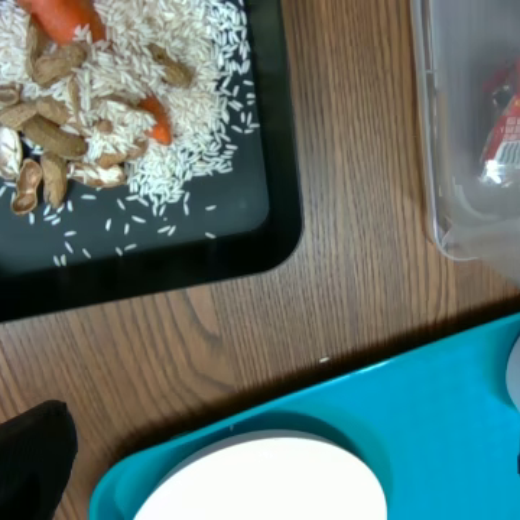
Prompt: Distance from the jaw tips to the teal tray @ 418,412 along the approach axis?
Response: The teal tray @ 418,412 is 7.5 inches ahead.

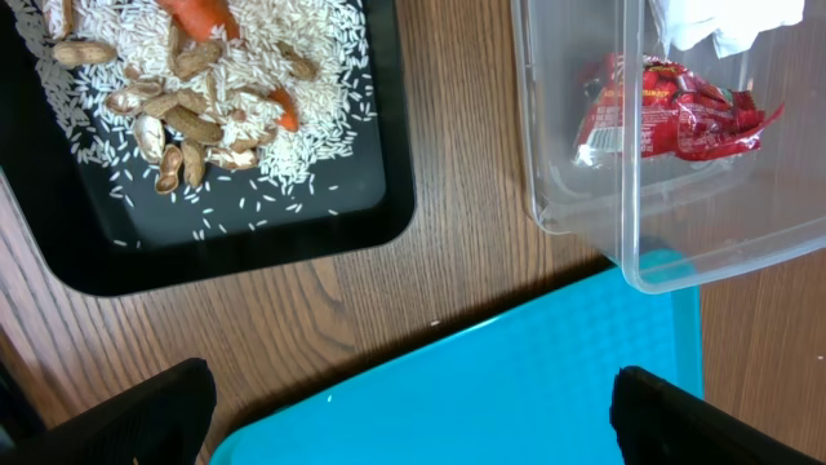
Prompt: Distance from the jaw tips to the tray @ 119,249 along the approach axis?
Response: The tray @ 119,249 is 5.7 inches ahead.

